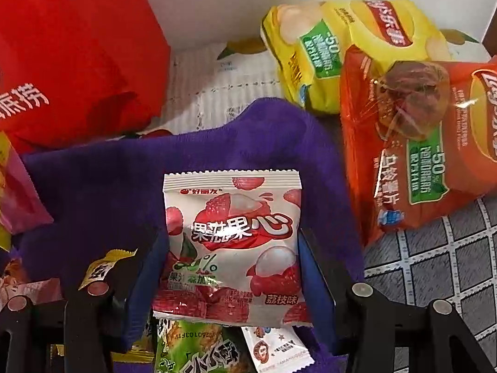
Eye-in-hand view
Measure the width of the lychee packet @ <230, 269> from the image.

approx. 0.05m

Please tell me whether the yellow packet @ <311, 37> or the lychee packet @ <230, 269> is farther from the camera.

the yellow packet

Based on this photo, what's the distance between the green snack packet @ <202, 361> and the orange chip bag @ <437, 135>?

approx. 0.18m

